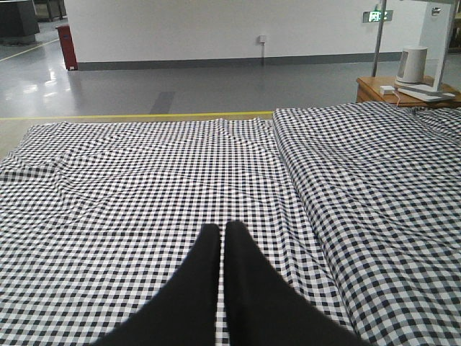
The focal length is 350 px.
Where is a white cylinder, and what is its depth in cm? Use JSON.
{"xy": [412, 66], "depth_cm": 179.8}
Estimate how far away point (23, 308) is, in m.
0.66
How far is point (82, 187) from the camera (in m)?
1.04
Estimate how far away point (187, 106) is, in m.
3.30
